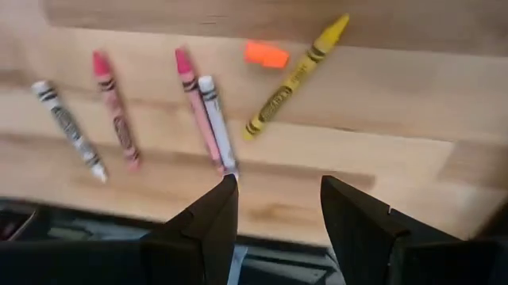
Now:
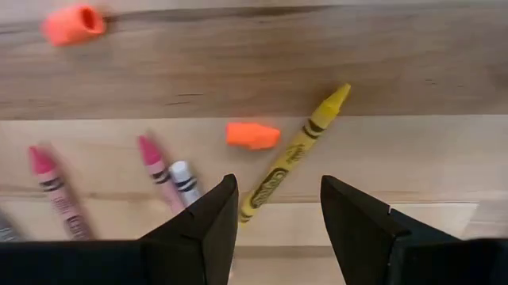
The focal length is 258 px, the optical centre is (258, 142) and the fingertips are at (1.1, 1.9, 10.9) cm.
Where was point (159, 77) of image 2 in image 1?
out of view
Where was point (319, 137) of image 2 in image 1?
[320, 61]
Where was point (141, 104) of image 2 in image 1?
[181, 21]
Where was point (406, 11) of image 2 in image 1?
out of view
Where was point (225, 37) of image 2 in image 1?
out of view
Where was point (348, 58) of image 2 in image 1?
out of view
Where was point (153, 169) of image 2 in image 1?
[184, 78]
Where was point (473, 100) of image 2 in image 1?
[459, 41]
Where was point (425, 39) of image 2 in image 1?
out of view
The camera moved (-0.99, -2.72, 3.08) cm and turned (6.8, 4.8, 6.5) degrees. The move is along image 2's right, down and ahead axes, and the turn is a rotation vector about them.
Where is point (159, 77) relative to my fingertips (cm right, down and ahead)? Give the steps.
In image 1: out of view, so can't triangulate
Depth ≈ 10.6 cm
Right of the camera = (x - centre x) · depth / focal length = (159 - 258) · 10.6 / 258 = -4.1 cm
Down from the camera = (y - centre y) · depth / focal length = (77 - 142) · 10.6 / 258 = -2.7 cm
Offset = (right, down, depth) - fingertips = (-4.1, -2.7, 10.6) - (1.1, 1.9, 10.9) = (-5.2, -4.6, -0.3) cm
If I closed now, would that point be between the fingertips? no
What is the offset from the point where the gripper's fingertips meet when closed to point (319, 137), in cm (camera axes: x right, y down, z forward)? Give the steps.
In image 1: (320, 61)
Lens distortion: small
Corrected for the turn = (320, 61) rotated by (-6.8, -4.8, -6.5) degrees = (289, 90)
Disparity in y = 90 - 137 = -47 px
Pixels from centre = 90 - 142 = -52 px
Depth = (focal length · move down - pixels from centre · move ahead) / disparity = (258 · (-2.72) - (-52) · 3.08) / (-47) = (-701.76 - (-160.16)) / (-47) = -541.6 / (-47) = 11.5 cm
Right of the camera = (x - centre x) · depth / focal length = (319 - 258) · 11.5 / 258 = 2.7 cm
Down from the camera = (y - centre y) · depth / focal length = (137 - 142) · 11.5 / 258 = -0.2 cm
Offset = (right, down, depth) - fingertips = (2.7, -0.2, 11.5) - (1.1, 1.9, 10.9) = (1.6, -2.1, 0.6) cm
If I closed now, would that point be between the fingertips? maybe
